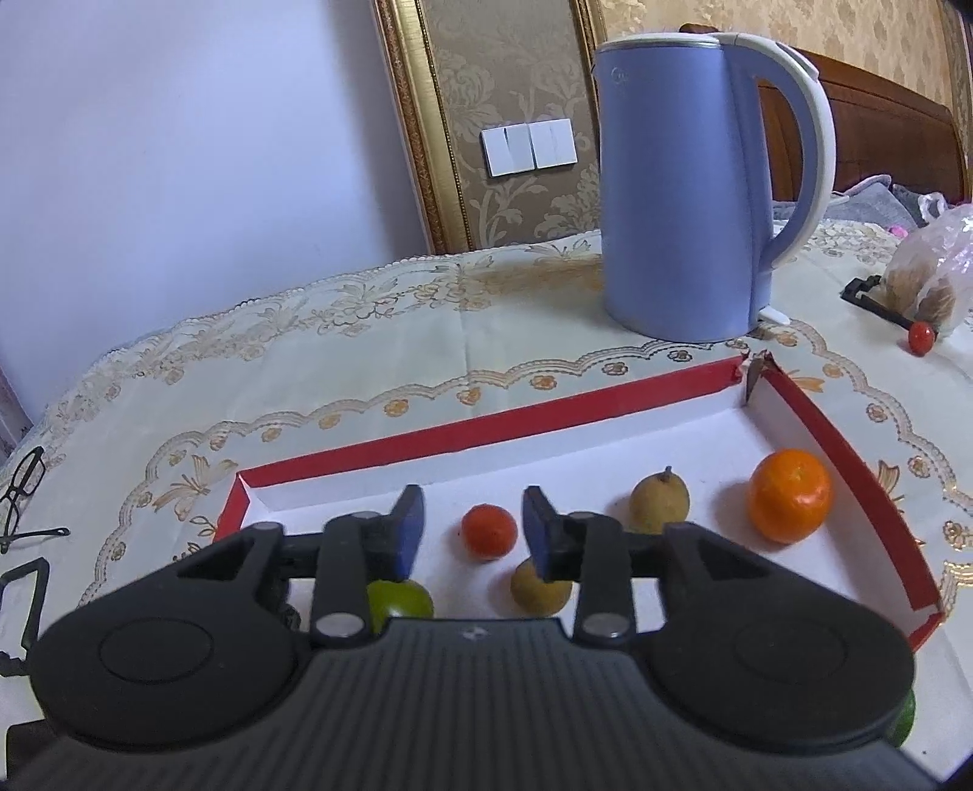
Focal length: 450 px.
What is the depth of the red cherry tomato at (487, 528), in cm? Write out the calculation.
Real size ~ 2.7 cm
Edges: (476, 505), (502, 556)
Apparent size = sqrt((502 - 476)**2 + (556 - 505)**2) = 57 px
Distance from the camera = focal length * real size / apparent size = 450 * 2.7 / 57 = 21.3 cm
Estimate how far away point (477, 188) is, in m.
0.777
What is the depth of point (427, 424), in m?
0.301
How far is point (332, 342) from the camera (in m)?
0.432
